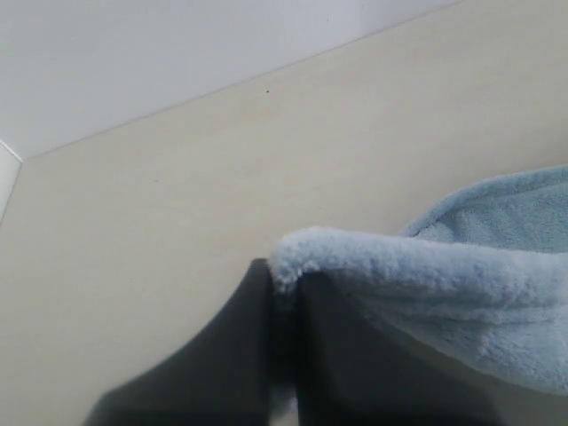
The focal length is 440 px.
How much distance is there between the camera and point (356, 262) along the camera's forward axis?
0.392ft

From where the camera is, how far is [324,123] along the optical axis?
56.5cm

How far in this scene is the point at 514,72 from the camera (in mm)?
517

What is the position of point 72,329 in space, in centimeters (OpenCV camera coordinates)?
(-23.0, 14.9, 48.3)

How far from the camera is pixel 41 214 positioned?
0.63 meters

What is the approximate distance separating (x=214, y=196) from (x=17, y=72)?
1.129 feet

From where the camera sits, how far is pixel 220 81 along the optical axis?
2.230 ft

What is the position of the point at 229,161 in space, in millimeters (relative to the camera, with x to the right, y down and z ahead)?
(-70, -41, 576)

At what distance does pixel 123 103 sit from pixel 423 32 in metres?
0.46

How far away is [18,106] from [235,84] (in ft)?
1.07

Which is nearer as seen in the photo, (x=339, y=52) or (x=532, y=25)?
(x=532, y=25)

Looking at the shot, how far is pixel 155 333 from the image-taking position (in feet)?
1.47

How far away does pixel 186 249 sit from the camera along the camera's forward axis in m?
0.51

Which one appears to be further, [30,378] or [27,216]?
[27,216]

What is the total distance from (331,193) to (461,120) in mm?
169

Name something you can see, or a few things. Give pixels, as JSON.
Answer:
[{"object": "towel", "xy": [461, 283]}]

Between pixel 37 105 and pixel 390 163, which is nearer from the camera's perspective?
pixel 390 163

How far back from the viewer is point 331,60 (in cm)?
64.6
